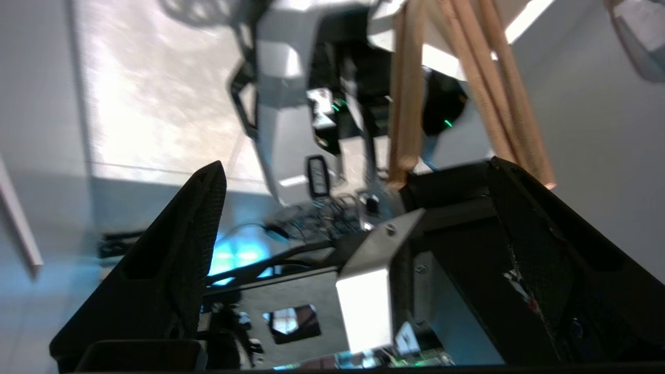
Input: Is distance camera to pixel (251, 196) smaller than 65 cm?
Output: no
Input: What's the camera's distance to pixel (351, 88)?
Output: approx. 64.5 cm
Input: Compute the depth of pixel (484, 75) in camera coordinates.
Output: approx. 16.6 cm
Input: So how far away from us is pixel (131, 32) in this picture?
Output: approx. 68.6 cm
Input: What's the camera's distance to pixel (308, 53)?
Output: approx. 52.5 cm
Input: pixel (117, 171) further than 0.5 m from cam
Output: yes
